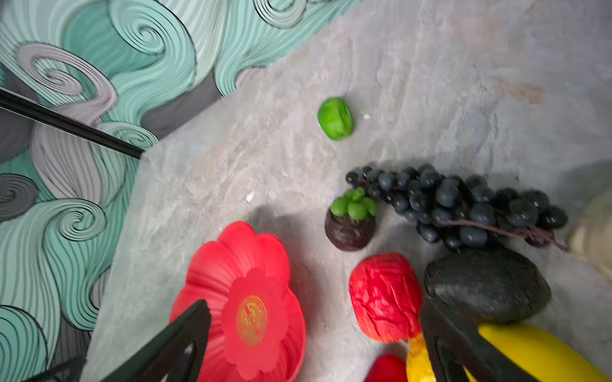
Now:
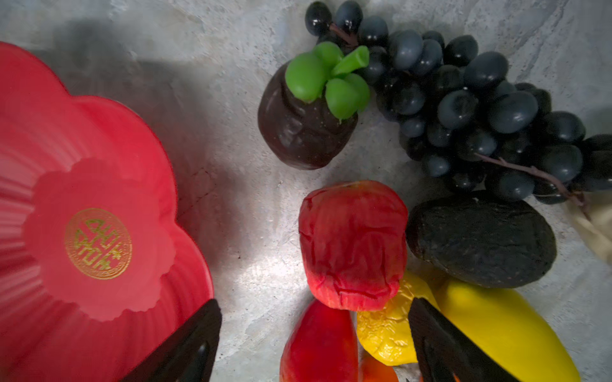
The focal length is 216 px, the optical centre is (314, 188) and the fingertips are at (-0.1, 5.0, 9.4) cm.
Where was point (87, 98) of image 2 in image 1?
[261, 235]
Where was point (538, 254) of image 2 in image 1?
[511, 281]
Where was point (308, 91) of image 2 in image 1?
[340, 211]
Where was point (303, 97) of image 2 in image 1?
[338, 214]
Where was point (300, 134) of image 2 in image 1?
[341, 232]
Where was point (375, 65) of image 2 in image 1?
[375, 191]
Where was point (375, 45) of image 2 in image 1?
[375, 182]
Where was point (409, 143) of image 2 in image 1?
[416, 226]
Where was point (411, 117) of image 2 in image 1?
[405, 211]
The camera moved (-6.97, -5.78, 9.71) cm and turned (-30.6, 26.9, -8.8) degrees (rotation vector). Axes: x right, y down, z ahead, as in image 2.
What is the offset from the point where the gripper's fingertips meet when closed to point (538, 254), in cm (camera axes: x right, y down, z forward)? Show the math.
Match in image 1: (511, 281)
Lens distortion: small
Without the rotation = (511, 281) rotated by (30.6, -26.9, 8.8) degrees = (361, 167)
Shift in x = 361 − 538 = -177 px
Pixels from centre = 361 − 314 = 47 px
Depth = (focal length × move right − pixels from centre × move ahead) / shift = (216 × (-6.97) − 47 × 9.71) / (-177) = (-1505.52 − 456.37) / (-177) = -1961.89 / (-177) = 11.1 cm
Right of the camera ≈ 11.6 cm
Down from the camera ≈ 3.2 cm
From the fingertips = (right, down, depth) − fingertips = (11.6, 3.2, 11.1) − (-0.1, 5.0, 9.4) = (11.7, -1.8, 1.7) cm
Between the fingers? no
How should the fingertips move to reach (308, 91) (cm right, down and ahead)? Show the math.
Match in image 1: (340, 211)
Lens distortion: small
Without the rotation = (340, 211) rotated by (30.6, -26.9, 8.8) degrees = (236, 80)
Shift in x = 236 − 308 = -72 px
Pixels from centre = 236 − 314 = -78 px
Depth = (focal length × move right − pixels from centre × move ahead) / shift = (216 × (-6.97) − (-78) × 9.71) / (-72) = (-1505.52 − (-757.38)) / (-72) = -748.14 / (-72) = 10.4 cm
Right of the camera ≈ -0.3 cm
Down from the camera ≈ -4.4 cm
From the fingertips = (right, down, depth) − fingertips = (-0.3, -4.4, 10.4) − (-0.1, 5.0, 9.4) = (-0.2, -9.4, 1.0) cm
Between the fingers? no
